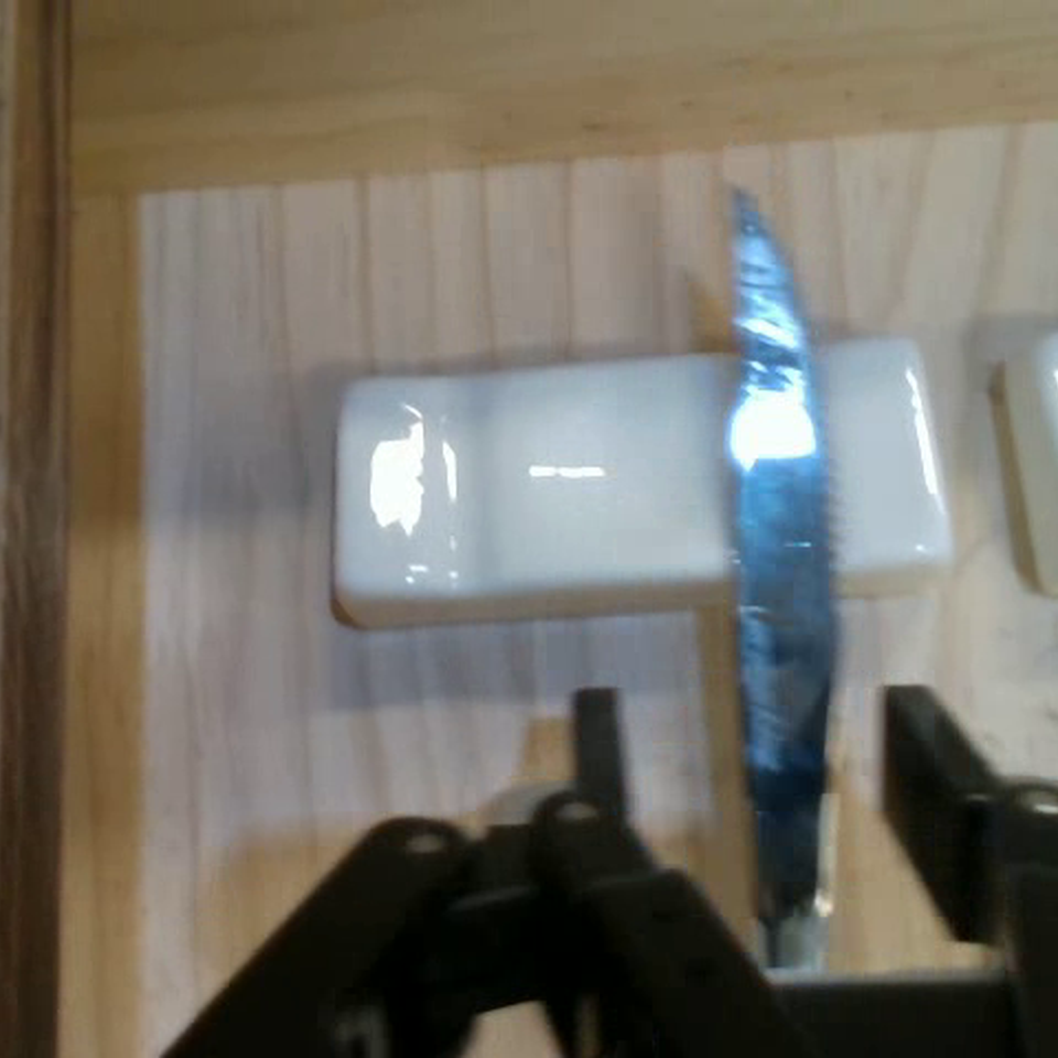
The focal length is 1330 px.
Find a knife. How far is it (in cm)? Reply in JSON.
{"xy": [787, 629], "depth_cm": 22.4}
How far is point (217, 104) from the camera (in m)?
0.24
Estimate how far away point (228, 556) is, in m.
0.25
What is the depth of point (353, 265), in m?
0.26
